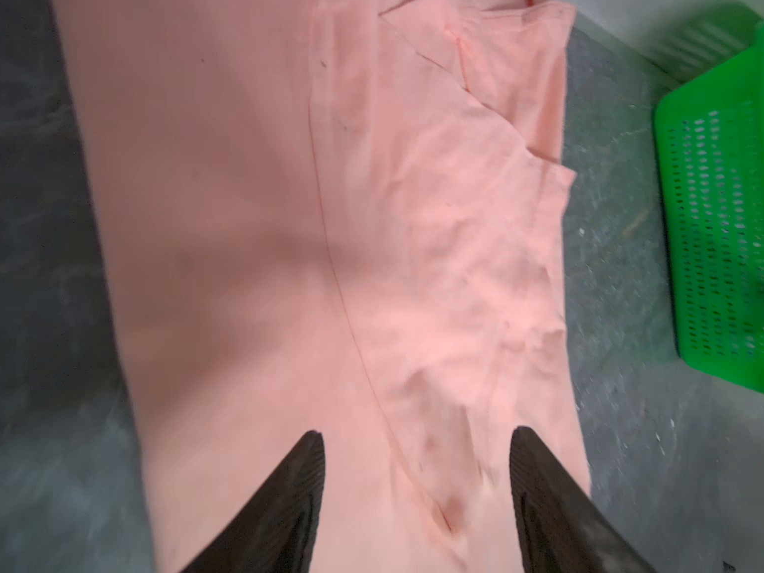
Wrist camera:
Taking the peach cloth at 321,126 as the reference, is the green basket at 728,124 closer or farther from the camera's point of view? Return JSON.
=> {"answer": "farther"}
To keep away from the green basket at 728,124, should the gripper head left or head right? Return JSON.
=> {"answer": "left"}
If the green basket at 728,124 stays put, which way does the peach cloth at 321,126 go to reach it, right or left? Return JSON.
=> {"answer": "right"}
